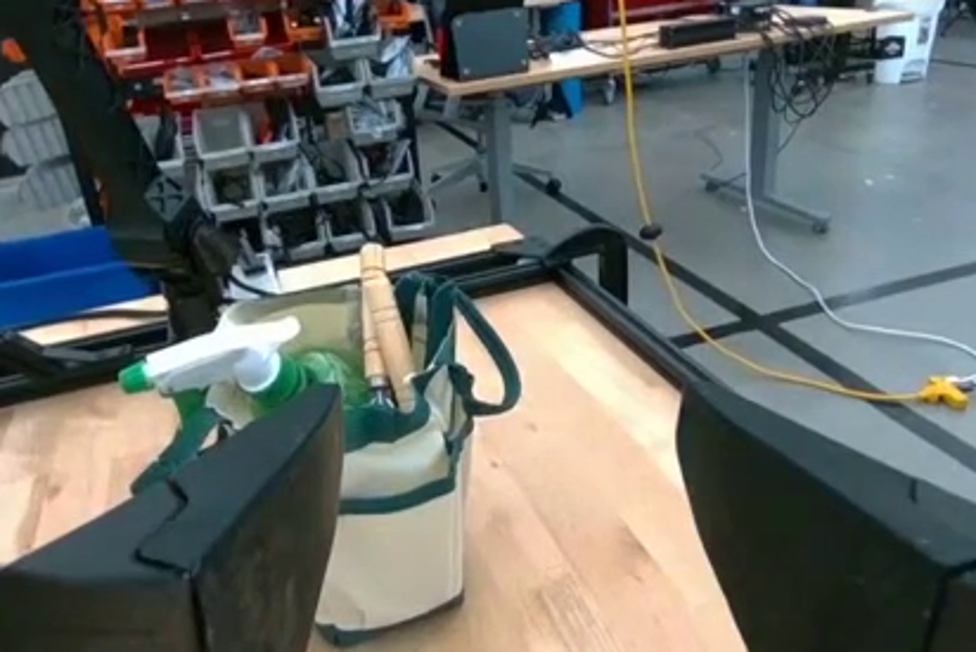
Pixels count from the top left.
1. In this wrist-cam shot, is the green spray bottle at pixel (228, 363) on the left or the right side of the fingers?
left
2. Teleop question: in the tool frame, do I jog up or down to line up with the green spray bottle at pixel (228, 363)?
down
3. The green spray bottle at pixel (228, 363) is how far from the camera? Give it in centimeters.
40.2
